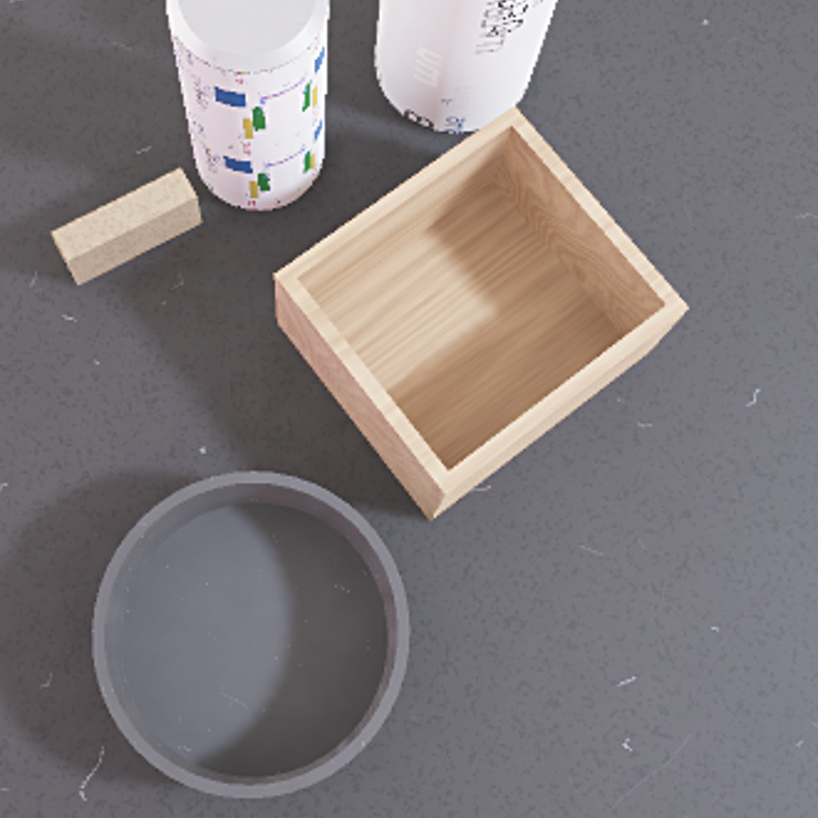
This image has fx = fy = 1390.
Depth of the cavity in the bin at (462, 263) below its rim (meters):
0.056 meters
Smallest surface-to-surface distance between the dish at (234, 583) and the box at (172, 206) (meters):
0.101 meters
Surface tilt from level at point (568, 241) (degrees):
90°
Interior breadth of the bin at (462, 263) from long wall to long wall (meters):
0.087 meters
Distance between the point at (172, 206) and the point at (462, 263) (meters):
0.118 meters
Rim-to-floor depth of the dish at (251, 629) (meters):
0.037 meters
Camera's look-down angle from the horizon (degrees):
77°
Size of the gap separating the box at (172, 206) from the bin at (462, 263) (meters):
0.052 meters
